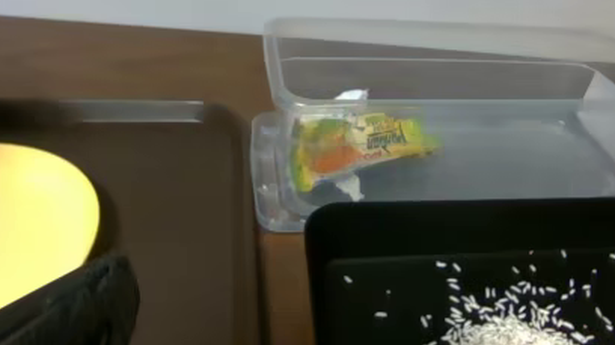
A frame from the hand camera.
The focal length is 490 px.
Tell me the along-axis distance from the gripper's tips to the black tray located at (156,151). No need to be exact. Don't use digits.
Twenty-six centimetres.
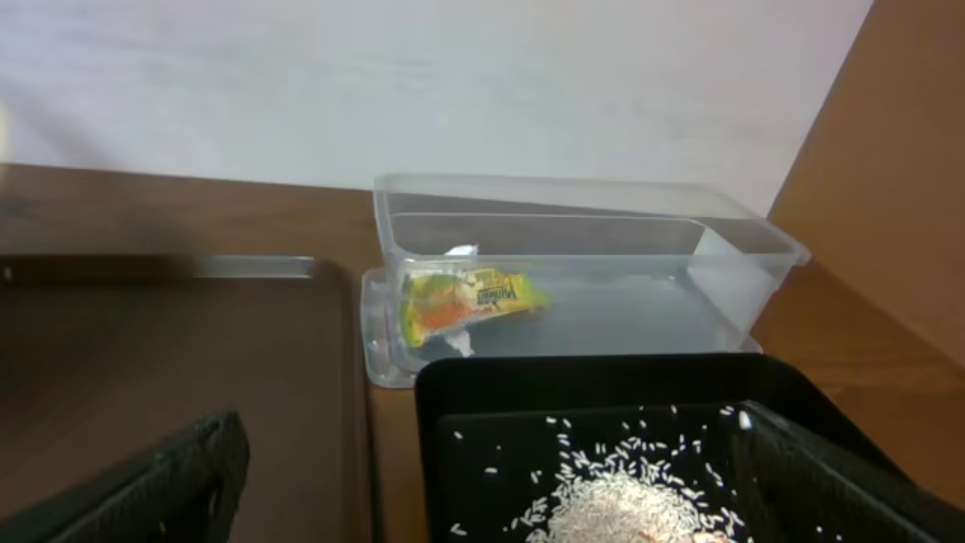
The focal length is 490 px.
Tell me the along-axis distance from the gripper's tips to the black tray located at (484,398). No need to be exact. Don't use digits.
Eighteen centimetres.
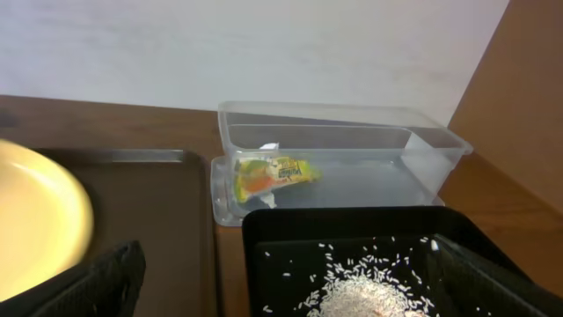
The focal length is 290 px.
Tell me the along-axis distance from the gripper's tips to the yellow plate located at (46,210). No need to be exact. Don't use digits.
Eighteen centimetres.
